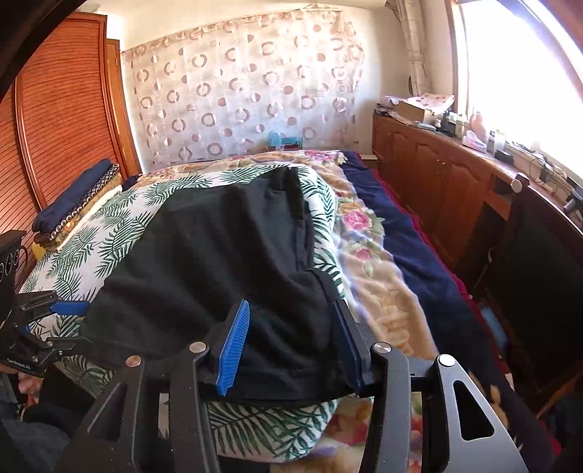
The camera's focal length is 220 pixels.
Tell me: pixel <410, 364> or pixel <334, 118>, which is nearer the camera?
pixel <410, 364>
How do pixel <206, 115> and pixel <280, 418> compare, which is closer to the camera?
pixel <280, 418>
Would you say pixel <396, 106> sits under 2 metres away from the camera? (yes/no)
Yes.
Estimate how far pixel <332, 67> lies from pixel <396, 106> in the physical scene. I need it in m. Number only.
0.65
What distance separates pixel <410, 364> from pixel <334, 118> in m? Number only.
2.11
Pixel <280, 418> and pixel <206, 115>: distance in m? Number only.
2.19
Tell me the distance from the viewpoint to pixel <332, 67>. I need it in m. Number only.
1.45
